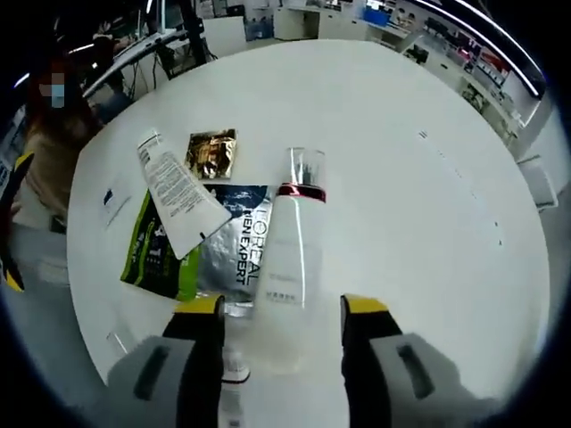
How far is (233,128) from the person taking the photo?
8.01 inches

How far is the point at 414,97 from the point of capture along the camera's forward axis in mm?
271

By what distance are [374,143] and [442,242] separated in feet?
0.47

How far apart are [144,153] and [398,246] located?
0.29 meters

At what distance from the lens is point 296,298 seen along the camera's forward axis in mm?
116

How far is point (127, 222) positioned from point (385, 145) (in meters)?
0.33

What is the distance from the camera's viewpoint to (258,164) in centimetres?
19.1

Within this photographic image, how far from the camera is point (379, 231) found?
159 mm

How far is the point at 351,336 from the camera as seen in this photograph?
70mm

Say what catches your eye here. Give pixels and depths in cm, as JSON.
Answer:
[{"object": "green pouch", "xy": [152, 254], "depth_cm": 14.8}, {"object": "gold sachet", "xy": [212, 152], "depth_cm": 19.2}, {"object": "silver pouch", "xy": [234, 244], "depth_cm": 15.4}, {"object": "white tube", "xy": [177, 196], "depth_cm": 15.5}, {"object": "white bottle", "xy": [287, 276], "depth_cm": 11.8}, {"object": "white table", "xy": [419, 178], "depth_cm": 18.4}]

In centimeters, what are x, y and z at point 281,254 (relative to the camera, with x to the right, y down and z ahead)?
(-0.2, 2.7, 12.2)

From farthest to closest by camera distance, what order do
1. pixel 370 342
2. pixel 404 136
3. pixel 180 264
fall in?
1. pixel 404 136
2. pixel 180 264
3. pixel 370 342

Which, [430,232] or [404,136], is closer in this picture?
[430,232]

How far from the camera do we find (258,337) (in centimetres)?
12.4

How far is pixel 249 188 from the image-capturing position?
178mm

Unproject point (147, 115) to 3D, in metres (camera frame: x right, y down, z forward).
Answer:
(-0.262, -0.190, 0.254)

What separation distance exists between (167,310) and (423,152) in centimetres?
35.7

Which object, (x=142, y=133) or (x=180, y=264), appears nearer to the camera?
(x=180, y=264)
